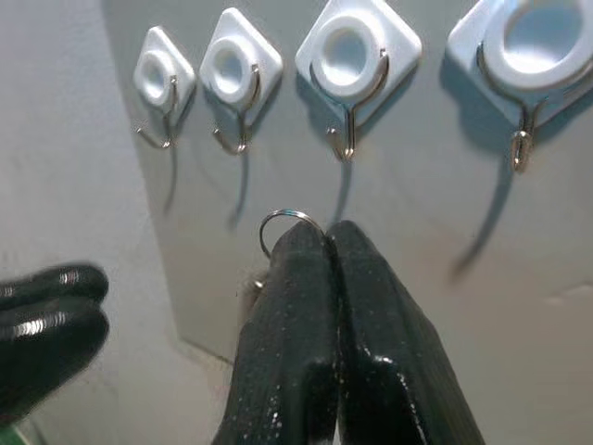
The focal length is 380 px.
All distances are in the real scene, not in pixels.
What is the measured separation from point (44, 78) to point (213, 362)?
27.4 cm

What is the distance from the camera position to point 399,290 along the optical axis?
0.07m

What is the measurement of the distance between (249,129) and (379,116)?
73 mm

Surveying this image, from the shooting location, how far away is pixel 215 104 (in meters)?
0.20

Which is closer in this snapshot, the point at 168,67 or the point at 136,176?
the point at 168,67

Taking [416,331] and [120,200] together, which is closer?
[416,331]

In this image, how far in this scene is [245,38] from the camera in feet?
0.56

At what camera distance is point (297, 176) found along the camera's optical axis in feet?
0.62

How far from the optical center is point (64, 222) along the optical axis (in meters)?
0.41

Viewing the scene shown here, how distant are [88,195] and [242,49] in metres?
0.25

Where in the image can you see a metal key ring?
[277, 220]

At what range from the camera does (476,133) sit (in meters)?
0.13

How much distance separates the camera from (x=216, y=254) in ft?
0.82

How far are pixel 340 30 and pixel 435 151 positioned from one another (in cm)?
5.8

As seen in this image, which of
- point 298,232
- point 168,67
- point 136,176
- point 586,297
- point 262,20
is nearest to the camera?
point 298,232

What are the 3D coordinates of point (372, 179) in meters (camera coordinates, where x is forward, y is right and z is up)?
(0.167, 0.034, 0.017)

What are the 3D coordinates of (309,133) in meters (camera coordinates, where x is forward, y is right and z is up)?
(0.178, 0.006, 0.040)

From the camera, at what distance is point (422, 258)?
0.16 m
